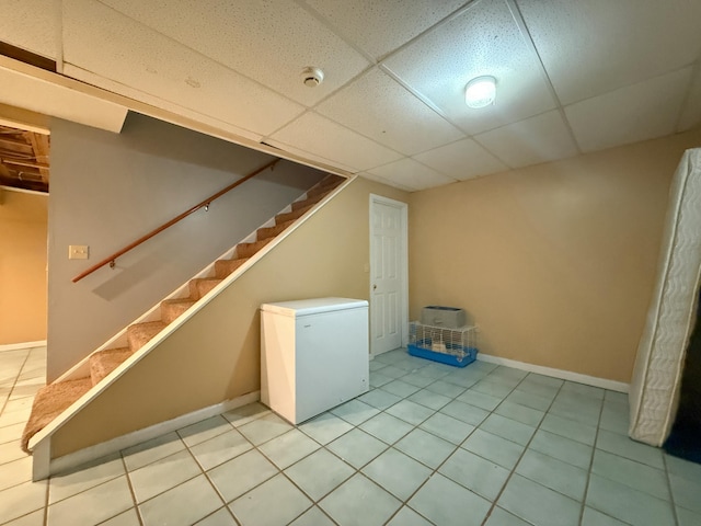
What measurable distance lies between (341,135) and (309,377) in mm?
2085

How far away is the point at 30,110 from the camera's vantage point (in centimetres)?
217

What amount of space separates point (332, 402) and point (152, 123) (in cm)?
343

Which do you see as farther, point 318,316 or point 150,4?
point 318,316

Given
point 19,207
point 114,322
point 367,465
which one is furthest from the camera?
point 19,207

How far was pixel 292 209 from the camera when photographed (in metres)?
3.93

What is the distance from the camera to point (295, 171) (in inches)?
158

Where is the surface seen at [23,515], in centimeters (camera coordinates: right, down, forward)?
(-162, 125, 130)

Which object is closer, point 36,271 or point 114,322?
point 114,322

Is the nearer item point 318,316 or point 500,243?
point 318,316

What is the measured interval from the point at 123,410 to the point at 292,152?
2.52 metres

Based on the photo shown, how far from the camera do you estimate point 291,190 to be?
3969mm

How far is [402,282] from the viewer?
161 inches

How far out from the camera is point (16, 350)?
12.9 ft

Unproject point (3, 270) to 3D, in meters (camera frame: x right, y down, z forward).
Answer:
(-5.13, 0.11, 3.90)

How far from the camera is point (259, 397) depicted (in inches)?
97.8

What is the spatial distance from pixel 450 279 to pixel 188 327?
3167 mm

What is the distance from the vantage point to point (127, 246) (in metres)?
2.66

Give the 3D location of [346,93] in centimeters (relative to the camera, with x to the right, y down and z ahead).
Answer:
(-3, -112, 174)

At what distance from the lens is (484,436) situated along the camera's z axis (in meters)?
1.92

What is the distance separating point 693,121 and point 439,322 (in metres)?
2.85

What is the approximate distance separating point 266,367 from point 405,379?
1.50m

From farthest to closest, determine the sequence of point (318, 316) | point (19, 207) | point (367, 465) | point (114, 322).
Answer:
point (19, 207) > point (114, 322) > point (318, 316) > point (367, 465)
